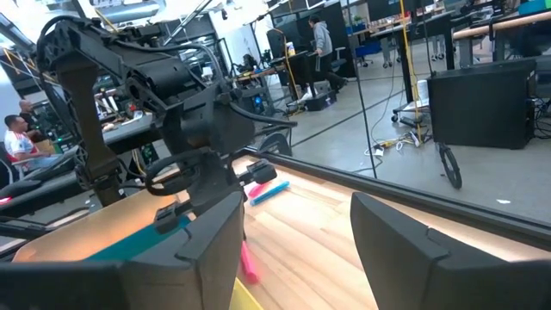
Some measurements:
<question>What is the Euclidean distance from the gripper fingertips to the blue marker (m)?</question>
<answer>0.443 m</answer>
